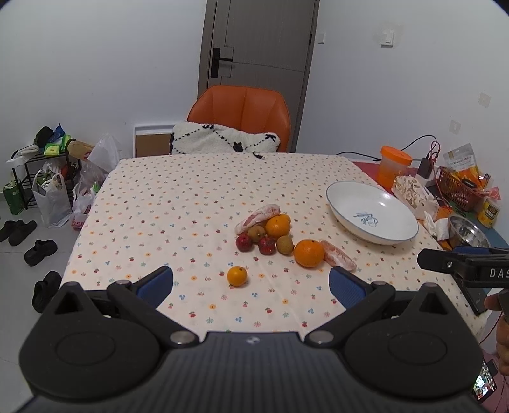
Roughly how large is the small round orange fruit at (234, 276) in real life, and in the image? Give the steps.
True size ≈ 2.5 cm
Edges: (226, 276), (247, 276)
Apparent size = 247 − 226 = 21 px
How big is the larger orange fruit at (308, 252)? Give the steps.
True size ≈ 4.4 cm
Edges: (294, 248), (323, 258)
Apparent size = √((323 − 294)² + (258 − 248)²) = 31 px
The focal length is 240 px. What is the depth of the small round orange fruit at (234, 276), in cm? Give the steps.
Depth = focal length × true size / apparent size = 240 × 2.5 / 21 = 28.6 cm
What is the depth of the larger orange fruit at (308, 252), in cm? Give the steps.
Depth = focal length × true size / apparent size = 240 × 4.4 / 31 = 34.1 cm
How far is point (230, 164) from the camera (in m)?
0.596
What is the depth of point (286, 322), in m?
0.253
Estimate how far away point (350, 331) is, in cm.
6.2
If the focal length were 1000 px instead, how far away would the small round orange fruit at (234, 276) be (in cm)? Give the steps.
Depth = focal length × true size / apparent size = 1000 × 2.5 / 21 = 119.0 cm
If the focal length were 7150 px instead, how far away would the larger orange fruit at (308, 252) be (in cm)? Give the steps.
Depth = focal length × true size / apparent size = 7150 × 4.4 / 31 = 1014.8 cm
